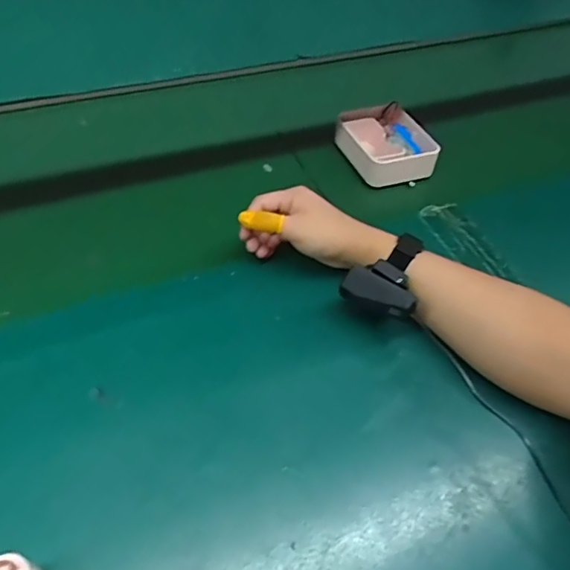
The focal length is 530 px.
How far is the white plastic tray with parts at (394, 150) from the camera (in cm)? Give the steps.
Opposite edges: (336, 145), (440, 145)
True span ≈ 14.3 cm
Span in the image = 440 − 336 = 104 px
Depth = focal length × true span / span in the image = 530 × 14.3 / 104 = 72.9 cm
